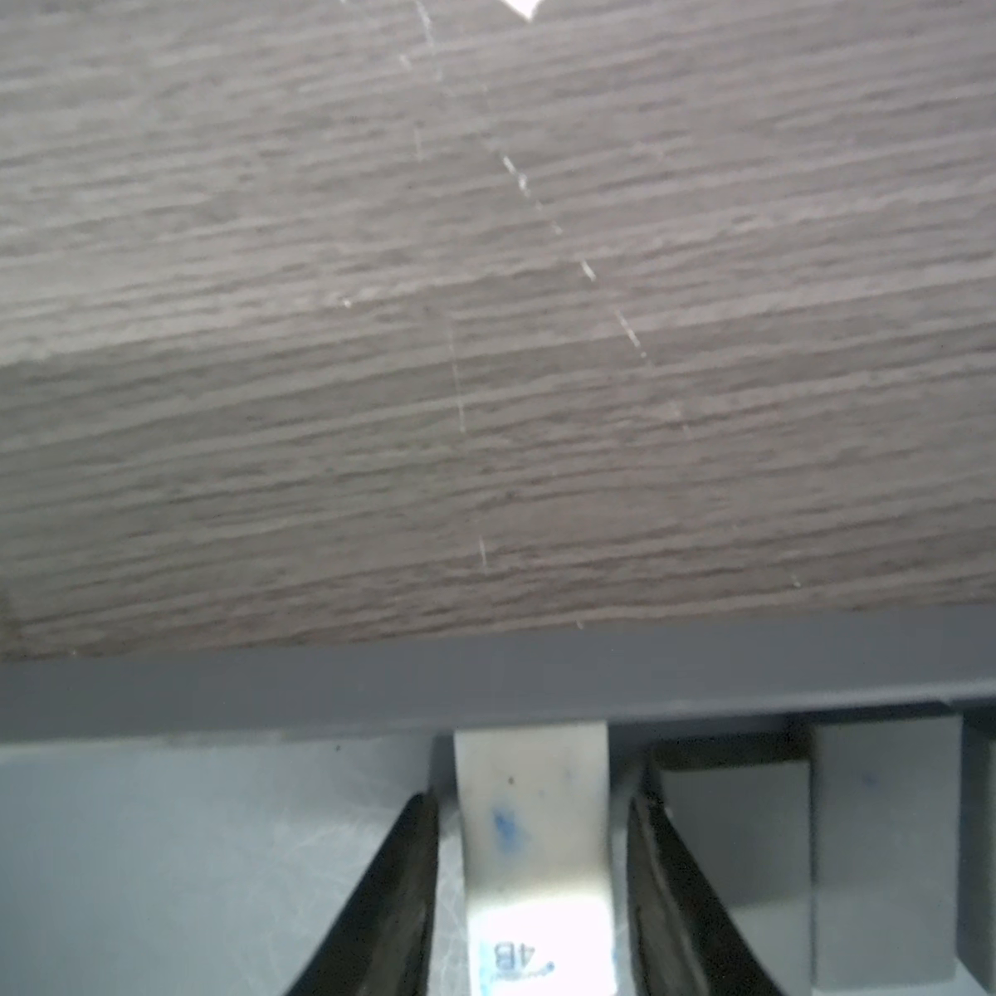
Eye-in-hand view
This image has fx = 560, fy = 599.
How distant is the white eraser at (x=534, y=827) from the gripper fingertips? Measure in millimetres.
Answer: 14
